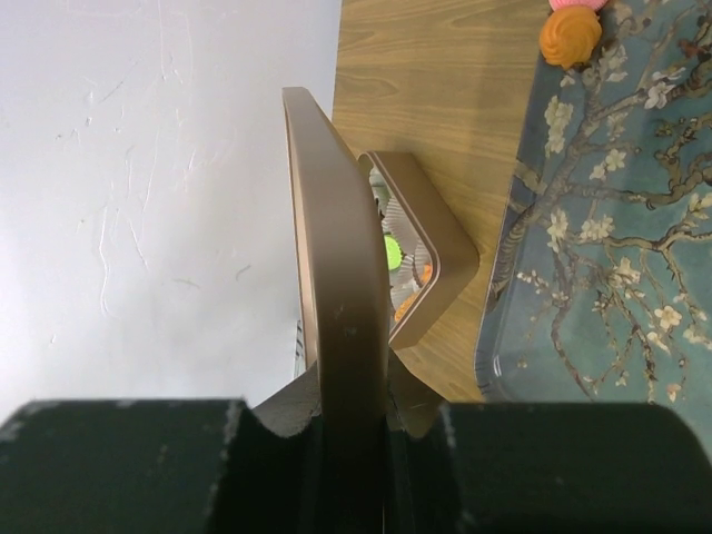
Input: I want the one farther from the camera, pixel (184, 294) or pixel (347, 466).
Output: Probably pixel (184, 294).
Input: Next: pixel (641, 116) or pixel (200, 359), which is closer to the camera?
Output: That would be pixel (641, 116).
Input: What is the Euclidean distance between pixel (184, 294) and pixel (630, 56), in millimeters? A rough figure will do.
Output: About 676 mm.
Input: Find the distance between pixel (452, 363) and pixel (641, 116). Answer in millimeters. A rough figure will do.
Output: Around 302 mm, point to point.
